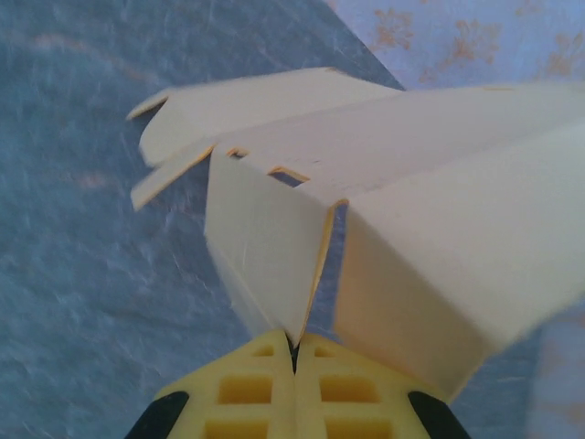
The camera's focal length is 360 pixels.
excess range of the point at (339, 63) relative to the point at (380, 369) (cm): 35.0
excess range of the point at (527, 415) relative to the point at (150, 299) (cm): 18.7
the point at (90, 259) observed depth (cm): 25.3
